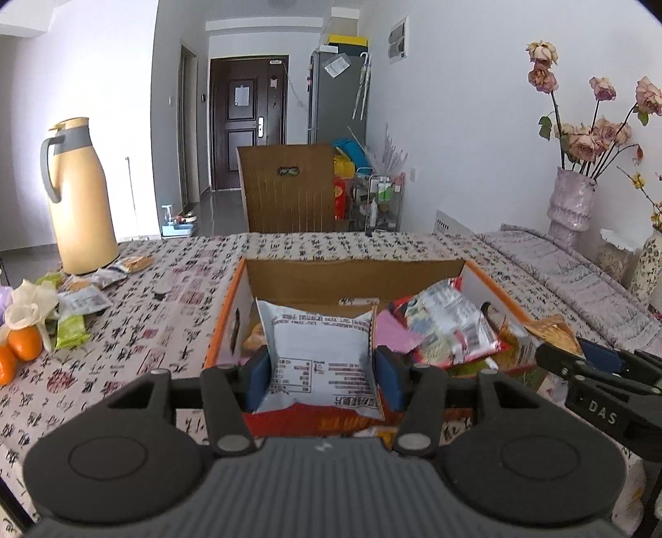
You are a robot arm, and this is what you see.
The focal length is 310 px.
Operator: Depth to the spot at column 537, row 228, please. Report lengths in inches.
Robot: 35 in
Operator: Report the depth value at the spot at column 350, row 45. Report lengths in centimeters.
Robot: 247 cm
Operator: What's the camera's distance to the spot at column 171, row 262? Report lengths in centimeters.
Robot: 54 cm
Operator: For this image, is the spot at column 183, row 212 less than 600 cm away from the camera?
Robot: yes
